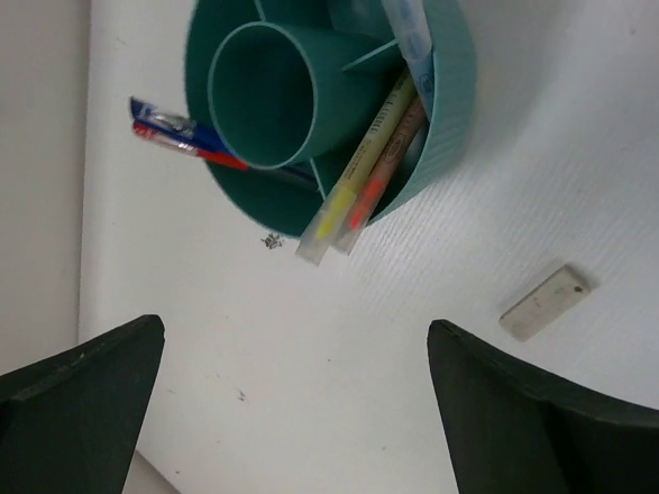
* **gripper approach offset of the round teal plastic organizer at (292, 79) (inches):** 6
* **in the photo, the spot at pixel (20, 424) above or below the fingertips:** below
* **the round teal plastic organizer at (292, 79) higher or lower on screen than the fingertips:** higher
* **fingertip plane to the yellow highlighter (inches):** 3
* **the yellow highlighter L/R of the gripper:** right
